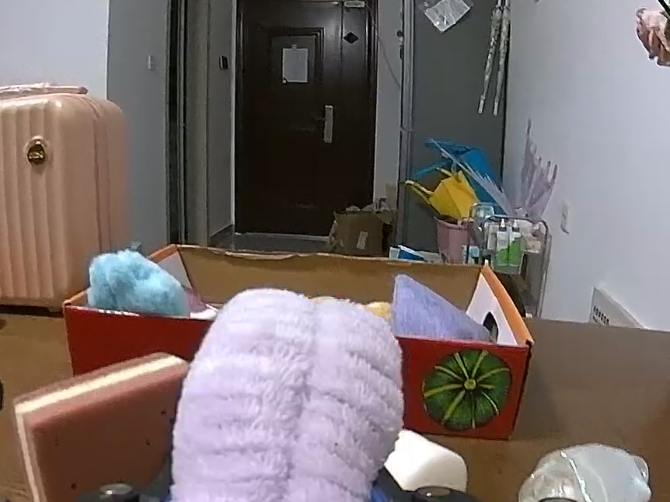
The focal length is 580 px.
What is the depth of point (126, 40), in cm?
271.0
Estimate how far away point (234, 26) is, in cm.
440.2
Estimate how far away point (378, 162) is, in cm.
462.2
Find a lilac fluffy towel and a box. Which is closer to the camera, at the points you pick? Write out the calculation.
Lilac fluffy towel: pixel (288, 419), depth: about 11.5 cm
Box: pixel (461, 387), depth: about 35.9 cm
Depths: 11.5 < 35.9
Answer: lilac fluffy towel
